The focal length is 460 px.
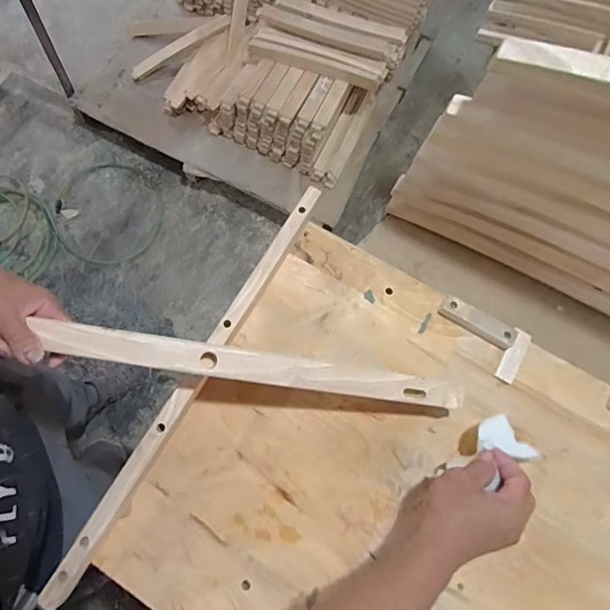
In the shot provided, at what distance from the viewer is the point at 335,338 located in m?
0.63

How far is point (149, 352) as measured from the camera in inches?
18.82

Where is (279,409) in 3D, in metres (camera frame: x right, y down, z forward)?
(-0.036, 0.127, 0.599)

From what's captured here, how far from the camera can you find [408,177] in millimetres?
665

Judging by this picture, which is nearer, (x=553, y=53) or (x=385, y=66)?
(x=553, y=53)

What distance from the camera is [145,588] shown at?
52.8cm

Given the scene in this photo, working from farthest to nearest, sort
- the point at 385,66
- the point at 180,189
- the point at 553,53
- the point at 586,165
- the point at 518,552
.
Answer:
the point at 180,189
the point at 385,66
the point at 518,552
the point at 586,165
the point at 553,53

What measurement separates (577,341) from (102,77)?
64.97 inches

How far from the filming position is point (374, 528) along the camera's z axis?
22.81 inches

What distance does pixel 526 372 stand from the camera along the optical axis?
654mm

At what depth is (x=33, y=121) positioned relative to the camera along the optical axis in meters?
1.54

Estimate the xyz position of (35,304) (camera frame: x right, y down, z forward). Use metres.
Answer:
(-0.292, -0.001, 0.467)

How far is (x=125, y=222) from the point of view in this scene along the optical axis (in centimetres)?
152.7

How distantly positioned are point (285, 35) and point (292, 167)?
1.331ft

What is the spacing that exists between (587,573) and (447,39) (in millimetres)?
2040

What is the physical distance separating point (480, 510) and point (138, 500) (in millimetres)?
366

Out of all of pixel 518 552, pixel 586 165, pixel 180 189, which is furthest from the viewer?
pixel 180 189

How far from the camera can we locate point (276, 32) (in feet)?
4.53

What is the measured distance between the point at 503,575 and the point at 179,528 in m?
0.37

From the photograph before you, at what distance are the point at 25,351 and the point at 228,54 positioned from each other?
1403 millimetres

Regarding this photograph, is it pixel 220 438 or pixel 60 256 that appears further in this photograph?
pixel 60 256

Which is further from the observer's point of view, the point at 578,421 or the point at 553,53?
the point at 578,421

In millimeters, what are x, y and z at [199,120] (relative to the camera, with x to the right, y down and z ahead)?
(-368, -641, 1515)
